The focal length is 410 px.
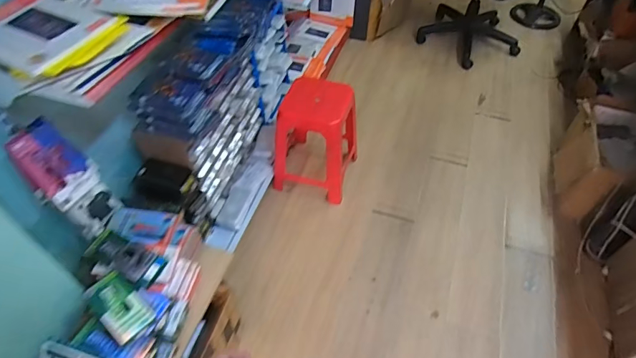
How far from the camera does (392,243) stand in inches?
65.44

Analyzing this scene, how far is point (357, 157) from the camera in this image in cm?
192.1

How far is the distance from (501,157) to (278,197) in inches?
43.12

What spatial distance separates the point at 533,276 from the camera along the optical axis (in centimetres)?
156.5

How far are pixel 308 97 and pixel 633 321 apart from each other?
1331 mm

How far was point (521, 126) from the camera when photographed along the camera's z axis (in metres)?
2.124

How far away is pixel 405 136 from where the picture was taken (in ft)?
6.613

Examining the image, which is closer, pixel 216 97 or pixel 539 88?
pixel 216 97

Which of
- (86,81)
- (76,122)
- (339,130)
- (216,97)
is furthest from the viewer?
(339,130)

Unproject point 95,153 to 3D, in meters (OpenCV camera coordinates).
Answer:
(-0.685, -0.078, 1.248)

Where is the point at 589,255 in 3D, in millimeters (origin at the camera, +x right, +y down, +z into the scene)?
(1065, 302, 1589)

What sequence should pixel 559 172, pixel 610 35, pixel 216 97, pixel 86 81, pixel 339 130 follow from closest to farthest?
pixel 86 81 < pixel 216 97 < pixel 339 130 < pixel 559 172 < pixel 610 35

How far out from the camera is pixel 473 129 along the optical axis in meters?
2.061

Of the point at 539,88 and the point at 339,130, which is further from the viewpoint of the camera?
the point at 539,88

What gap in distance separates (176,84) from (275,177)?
2.193 feet

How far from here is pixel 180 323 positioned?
107.4 centimetres

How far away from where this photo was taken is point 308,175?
6.091 ft

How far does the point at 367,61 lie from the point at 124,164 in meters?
1.563

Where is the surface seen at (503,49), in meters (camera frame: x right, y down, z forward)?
(1.157, -0.809, 2.524)

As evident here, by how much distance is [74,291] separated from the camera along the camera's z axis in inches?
41.68

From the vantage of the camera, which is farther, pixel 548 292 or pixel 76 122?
pixel 548 292

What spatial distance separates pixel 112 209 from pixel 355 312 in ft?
2.919

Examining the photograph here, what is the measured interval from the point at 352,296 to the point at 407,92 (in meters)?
1.224
